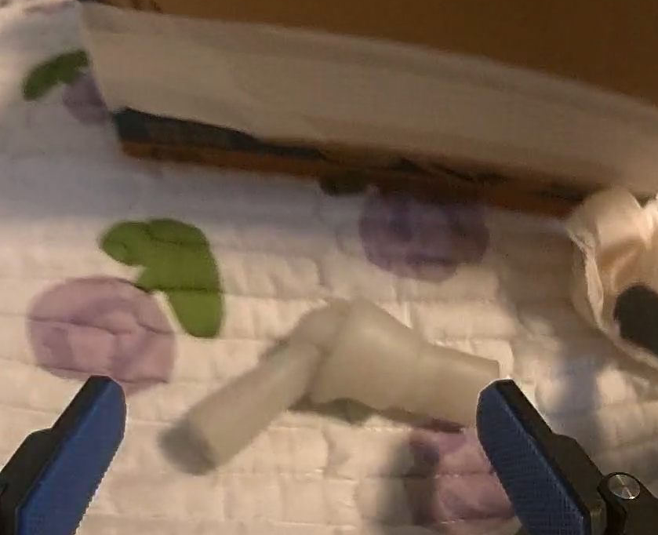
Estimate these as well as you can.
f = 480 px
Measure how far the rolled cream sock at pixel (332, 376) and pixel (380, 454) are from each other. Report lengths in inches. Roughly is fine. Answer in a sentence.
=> The real-world distance between the rolled cream sock at pixel (332, 376) and pixel (380, 454) is approximately 1 inch.
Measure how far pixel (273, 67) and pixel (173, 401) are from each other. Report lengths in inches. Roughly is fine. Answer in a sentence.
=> The real-world distance between pixel (273, 67) and pixel (173, 401) is approximately 4 inches.
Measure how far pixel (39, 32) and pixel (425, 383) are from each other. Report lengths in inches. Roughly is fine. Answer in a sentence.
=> The real-world distance between pixel (39, 32) and pixel (425, 383) is approximately 10 inches.
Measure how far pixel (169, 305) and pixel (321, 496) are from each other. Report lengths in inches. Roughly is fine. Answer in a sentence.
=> The real-world distance between pixel (169, 305) and pixel (321, 496) is approximately 3 inches.
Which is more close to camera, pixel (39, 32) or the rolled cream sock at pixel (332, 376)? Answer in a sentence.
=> Of pixel (39, 32) and the rolled cream sock at pixel (332, 376), the shallower in depth is the rolled cream sock at pixel (332, 376).
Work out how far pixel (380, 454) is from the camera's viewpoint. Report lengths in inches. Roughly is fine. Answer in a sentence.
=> Pixel (380, 454) appears at a camera distance of 5 inches.
